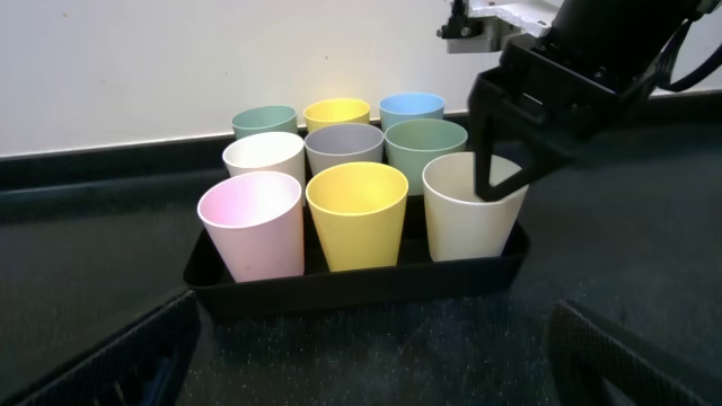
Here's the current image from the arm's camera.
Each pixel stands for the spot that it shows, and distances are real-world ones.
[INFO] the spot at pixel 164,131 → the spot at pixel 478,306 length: 42 cm.
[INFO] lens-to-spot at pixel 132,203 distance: 43 cm.
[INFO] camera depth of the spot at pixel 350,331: 27 cm.
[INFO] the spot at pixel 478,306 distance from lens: 28 cm.
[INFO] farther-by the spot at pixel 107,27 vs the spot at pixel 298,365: 15 cm.
